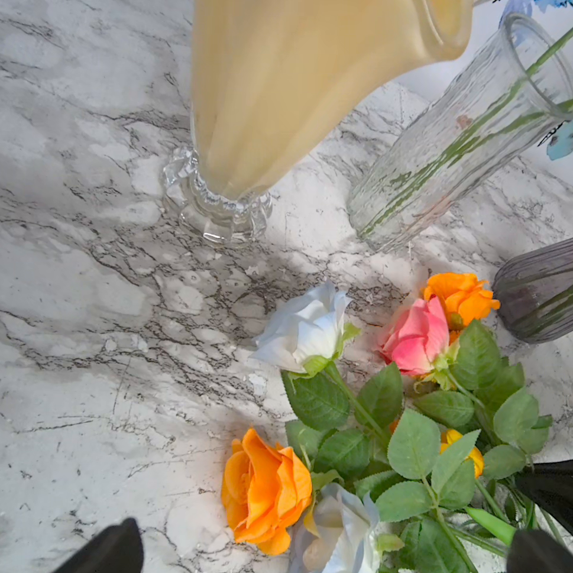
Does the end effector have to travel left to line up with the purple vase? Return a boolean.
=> false
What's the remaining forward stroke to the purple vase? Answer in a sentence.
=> Depth-wise, along the approach, the purple vase lies in front of the fingers by 12.3 in.
